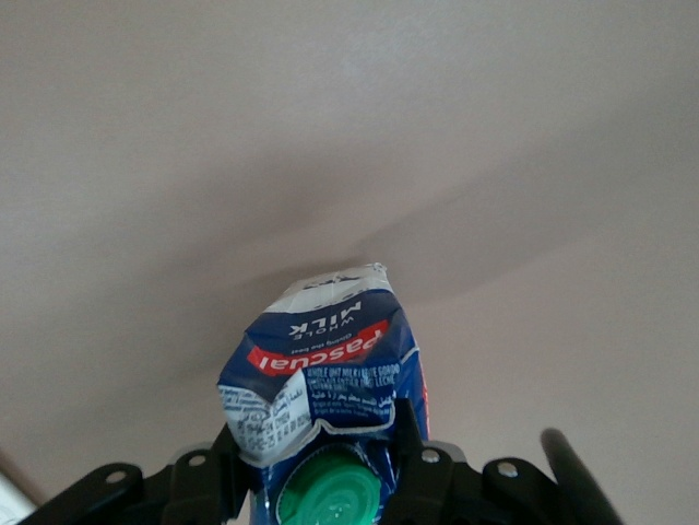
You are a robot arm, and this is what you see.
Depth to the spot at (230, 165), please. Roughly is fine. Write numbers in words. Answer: three hundred forty-five millimetres
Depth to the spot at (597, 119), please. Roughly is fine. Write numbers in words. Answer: three hundred fifty-two millimetres
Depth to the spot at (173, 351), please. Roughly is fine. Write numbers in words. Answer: three hundred ninety-four millimetres
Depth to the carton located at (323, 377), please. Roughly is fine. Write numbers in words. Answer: one hundred twenty-two millimetres
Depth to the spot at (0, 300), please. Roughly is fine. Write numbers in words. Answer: three hundred sixty-seven millimetres
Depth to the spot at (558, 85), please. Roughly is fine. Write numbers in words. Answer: three hundred forty-one millimetres
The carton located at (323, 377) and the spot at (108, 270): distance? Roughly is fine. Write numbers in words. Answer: three hundred nineteen millimetres
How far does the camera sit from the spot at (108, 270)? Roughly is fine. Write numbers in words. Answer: three hundred sixty-five millimetres
